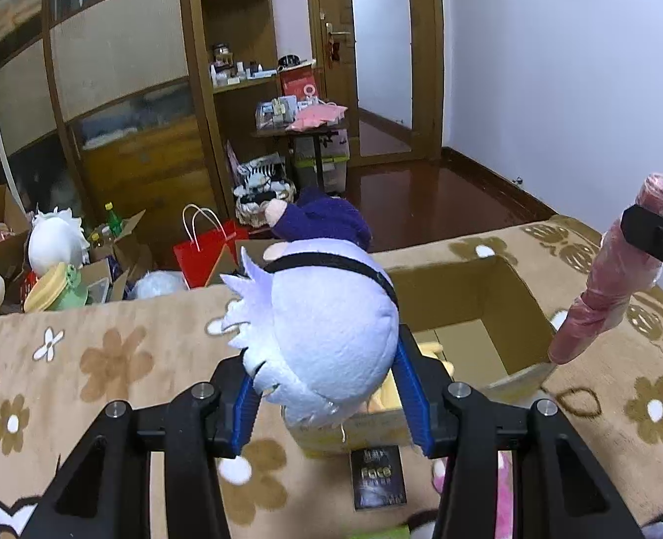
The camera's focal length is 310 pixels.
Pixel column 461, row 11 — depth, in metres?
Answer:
1.315 m
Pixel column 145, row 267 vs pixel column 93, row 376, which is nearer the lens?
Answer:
pixel column 93, row 376
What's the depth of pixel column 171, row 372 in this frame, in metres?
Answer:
0.347 m
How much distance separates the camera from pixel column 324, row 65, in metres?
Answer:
1.524 m
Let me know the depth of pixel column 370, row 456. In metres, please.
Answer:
0.245 m
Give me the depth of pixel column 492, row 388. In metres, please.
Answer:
0.199 m
